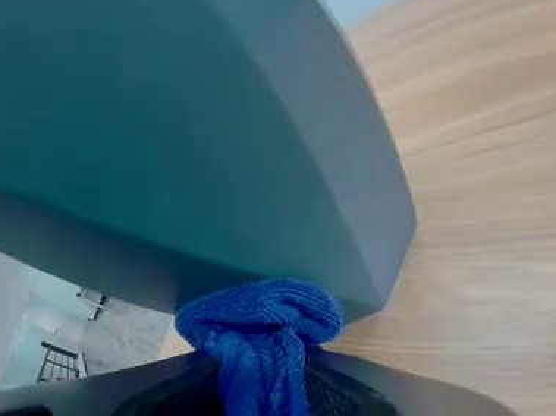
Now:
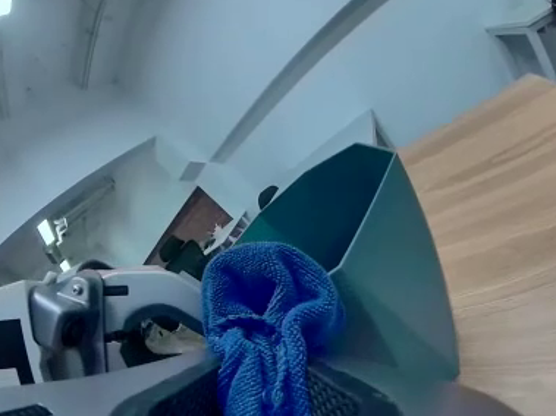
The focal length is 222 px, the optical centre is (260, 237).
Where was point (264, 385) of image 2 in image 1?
on the gripper
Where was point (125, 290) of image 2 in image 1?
moved
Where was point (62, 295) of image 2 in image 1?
moved
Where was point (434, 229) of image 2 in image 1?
[372, 77]
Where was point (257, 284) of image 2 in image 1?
moved
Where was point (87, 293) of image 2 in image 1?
moved
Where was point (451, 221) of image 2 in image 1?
[394, 65]
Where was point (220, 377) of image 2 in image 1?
on the gripper
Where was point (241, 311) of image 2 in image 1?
on the gripper
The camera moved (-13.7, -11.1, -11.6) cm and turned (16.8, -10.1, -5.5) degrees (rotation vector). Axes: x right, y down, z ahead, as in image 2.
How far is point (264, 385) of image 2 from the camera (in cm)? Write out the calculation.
In image 1: it moves with the camera, so can't triangulate
Depth ≈ 7.8 cm
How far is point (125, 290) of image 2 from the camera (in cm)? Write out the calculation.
In image 1: it moved, so can't triangulate
Depth ≈ 13.3 cm
